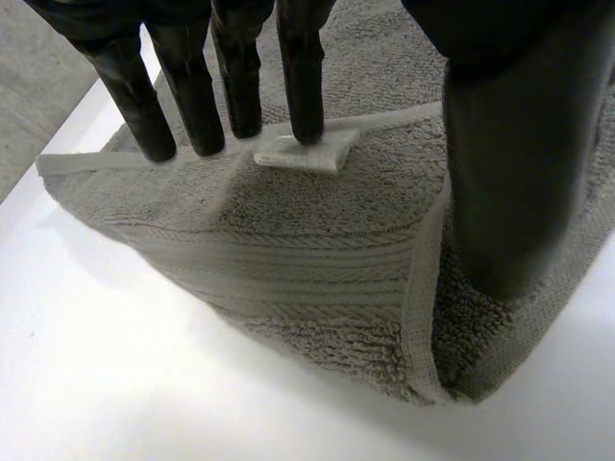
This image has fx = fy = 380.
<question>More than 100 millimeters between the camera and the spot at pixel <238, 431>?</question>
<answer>yes</answer>
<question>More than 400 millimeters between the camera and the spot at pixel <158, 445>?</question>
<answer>no</answer>
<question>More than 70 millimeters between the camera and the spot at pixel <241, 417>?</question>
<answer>yes</answer>
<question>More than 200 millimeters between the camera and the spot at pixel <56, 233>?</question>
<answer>yes</answer>
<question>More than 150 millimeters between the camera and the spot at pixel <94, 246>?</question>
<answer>yes</answer>
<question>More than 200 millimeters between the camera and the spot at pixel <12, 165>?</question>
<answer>yes</answer>
